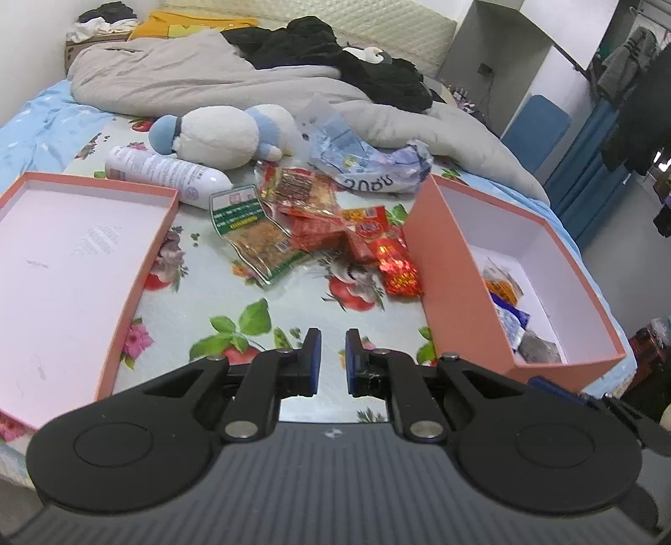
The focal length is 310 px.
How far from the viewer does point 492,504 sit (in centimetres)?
3.5

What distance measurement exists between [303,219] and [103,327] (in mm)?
306

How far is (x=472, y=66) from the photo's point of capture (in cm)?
177.2

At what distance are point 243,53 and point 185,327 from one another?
97.7 cm

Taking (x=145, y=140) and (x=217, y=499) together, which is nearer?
(x=217, y=499)

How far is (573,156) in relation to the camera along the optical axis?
1.867 meters

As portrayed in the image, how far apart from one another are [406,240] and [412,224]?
30 millimetres

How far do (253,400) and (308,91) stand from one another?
72.8 cm

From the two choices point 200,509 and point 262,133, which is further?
point 262,133

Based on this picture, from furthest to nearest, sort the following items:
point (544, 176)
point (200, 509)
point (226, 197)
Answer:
point (544, 176)
point (226, 197)
point (200, 509)

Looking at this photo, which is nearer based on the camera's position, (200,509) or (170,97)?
(200,509)

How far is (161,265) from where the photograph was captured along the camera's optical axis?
34.5cm

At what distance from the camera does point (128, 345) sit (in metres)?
0.261

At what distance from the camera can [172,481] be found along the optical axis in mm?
40

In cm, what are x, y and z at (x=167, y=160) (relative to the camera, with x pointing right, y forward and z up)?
(-24.5, 39.4, 15.0)

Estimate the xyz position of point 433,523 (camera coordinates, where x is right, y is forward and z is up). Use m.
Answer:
(0.015, 0.034, -0.040)

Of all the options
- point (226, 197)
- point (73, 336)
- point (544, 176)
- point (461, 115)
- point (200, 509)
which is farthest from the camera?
point (544, 176)

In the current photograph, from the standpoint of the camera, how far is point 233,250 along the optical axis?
0.403m

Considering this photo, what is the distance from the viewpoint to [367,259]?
443 mm

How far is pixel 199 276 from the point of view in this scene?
0.355 m

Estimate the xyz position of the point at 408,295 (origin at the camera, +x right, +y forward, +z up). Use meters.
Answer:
(0.104, 0.440, -0.046)

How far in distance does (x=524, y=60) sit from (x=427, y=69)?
0.705 meters

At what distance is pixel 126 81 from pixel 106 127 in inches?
7.07
